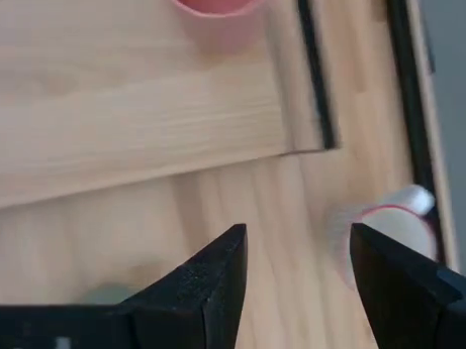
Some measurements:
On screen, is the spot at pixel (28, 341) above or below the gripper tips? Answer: Below
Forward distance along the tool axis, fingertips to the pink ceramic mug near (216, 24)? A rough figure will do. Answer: About 26cm
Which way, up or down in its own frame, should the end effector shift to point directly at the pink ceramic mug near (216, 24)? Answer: Up
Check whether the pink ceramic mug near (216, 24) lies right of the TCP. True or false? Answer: False
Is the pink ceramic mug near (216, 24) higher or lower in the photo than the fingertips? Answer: Higher
